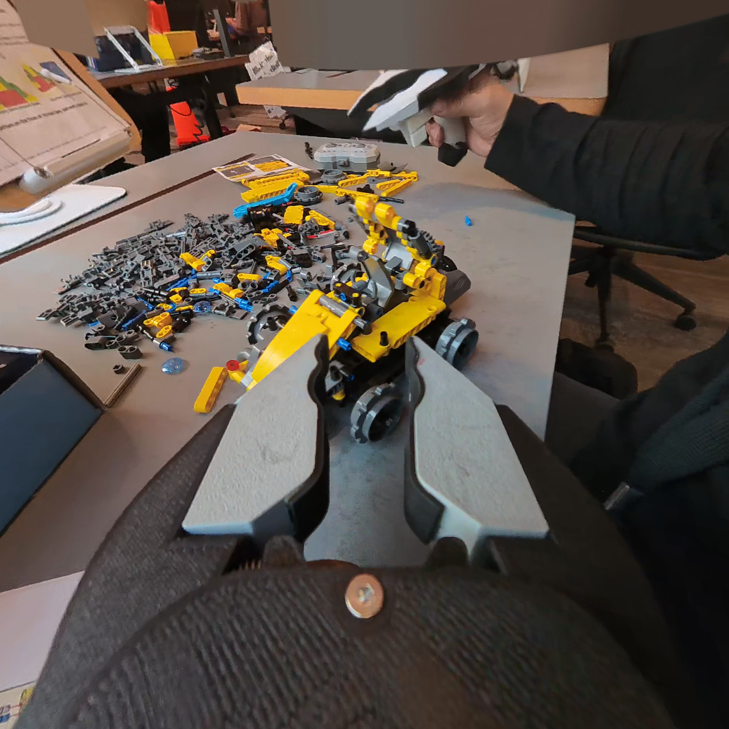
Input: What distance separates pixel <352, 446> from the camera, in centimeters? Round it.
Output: 20 cm
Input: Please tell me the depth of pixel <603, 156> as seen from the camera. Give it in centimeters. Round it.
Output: 36 cm
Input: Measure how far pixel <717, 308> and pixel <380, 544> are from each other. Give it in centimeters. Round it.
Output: 184 cm
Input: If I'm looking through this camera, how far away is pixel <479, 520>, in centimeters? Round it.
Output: 6 cm
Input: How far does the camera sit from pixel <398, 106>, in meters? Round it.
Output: 0.35 m
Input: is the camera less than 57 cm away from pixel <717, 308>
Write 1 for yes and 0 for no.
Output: 0
